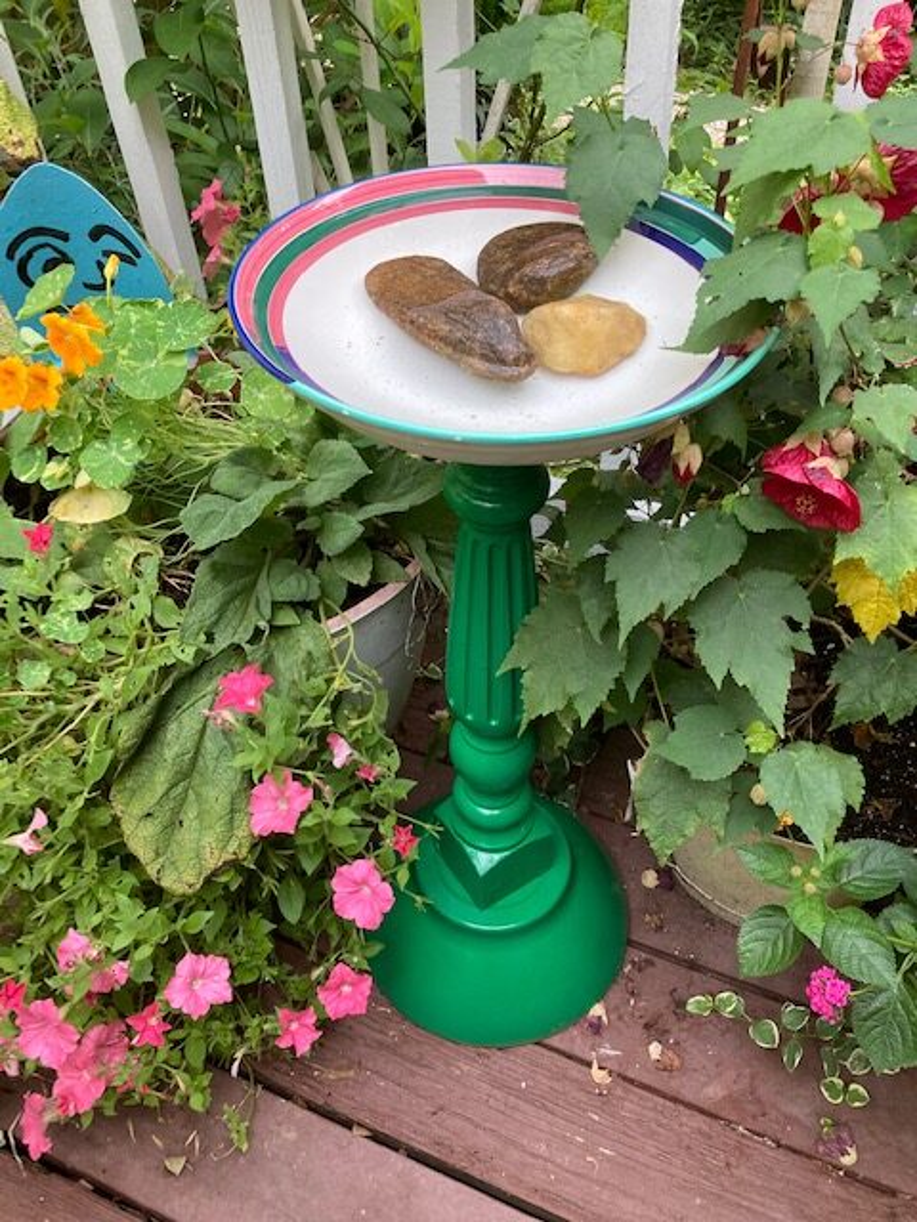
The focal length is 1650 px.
closest between the green leaf seen at x=184, y=789 and the brown rock seen at x=451, y=316	The brown rock
measured depth of the green pedestal stand	1.3m
foreground pick, the green pedestal base vs the point at x=69, y=361	The point at x=69, y=361
larger camera distance the point at x=545, y=955 or the tan smooth stone seen at x=583, y=335	The point at x=545, y=955
the point at x=86, y=976 z distance from camera	1.2m
